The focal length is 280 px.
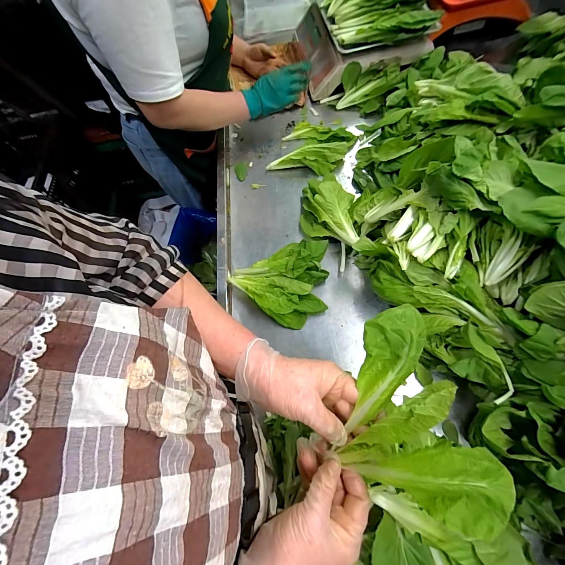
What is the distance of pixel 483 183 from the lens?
0.358 m

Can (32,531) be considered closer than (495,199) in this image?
Yes

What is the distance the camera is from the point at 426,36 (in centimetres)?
61.2

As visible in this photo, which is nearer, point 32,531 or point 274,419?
point 32,531

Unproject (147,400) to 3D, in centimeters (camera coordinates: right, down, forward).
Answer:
(-9.2, 7.9, 19.7)

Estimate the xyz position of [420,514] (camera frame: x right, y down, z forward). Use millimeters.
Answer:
(153, 258, 336)

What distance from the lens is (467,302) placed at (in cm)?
39.1

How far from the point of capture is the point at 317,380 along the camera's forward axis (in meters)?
0.307

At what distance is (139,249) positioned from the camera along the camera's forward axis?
0.314 m

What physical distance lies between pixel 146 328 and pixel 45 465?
93mm

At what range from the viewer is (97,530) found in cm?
15.4

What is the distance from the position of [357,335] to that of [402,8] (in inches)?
28.52

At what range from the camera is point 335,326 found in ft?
1.744

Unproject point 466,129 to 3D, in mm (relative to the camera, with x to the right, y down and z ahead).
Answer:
(304, -255, 460)

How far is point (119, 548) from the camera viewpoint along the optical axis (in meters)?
0.162

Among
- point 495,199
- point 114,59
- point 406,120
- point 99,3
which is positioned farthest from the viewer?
point 406,120

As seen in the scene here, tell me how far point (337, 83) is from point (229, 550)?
0.901 metres

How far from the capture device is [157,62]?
49.5 centimetres

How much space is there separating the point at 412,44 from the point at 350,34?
0.479ft

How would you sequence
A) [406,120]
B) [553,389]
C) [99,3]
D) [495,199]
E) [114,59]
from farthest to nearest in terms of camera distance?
1. [406,120]
2. [114,59]
3. [99,3]
4. [495,199]
5. [553,389]

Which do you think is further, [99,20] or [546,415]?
[99,20]

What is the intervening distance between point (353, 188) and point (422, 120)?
0.626ft

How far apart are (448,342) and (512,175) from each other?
9.49 inches
